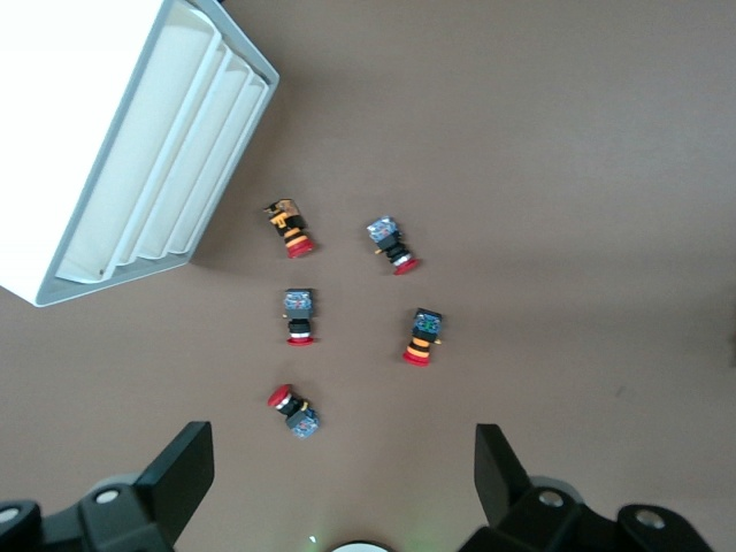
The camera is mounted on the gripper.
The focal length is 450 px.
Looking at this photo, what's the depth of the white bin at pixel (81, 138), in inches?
13.1 in
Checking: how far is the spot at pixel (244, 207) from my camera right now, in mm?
623 mm
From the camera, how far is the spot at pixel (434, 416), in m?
0.666 m
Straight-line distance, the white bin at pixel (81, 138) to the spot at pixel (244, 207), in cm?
29.4 cm
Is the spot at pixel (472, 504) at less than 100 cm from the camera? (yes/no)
yes
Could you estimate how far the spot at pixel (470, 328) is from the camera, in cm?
64.1 cm
